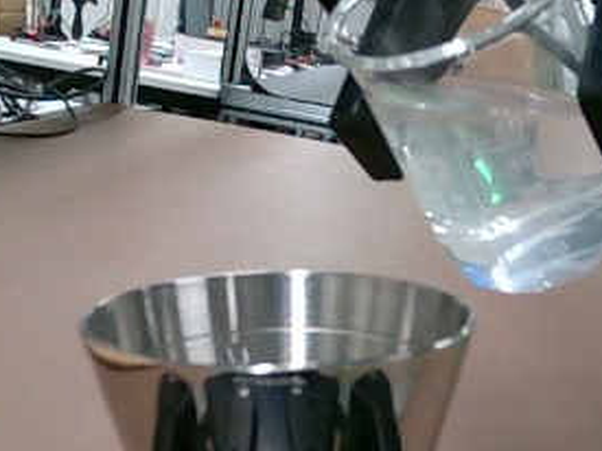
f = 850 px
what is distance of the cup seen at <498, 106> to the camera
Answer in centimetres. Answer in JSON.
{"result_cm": 19.1}
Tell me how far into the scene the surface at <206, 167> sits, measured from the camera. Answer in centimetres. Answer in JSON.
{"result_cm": 96.2}
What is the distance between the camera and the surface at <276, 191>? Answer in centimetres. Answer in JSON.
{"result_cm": 90.3}
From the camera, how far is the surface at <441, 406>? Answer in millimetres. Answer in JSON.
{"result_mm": 107}
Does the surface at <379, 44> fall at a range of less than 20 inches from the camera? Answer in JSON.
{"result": true}
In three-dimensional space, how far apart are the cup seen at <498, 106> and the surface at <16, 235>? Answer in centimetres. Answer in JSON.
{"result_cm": 48.4}
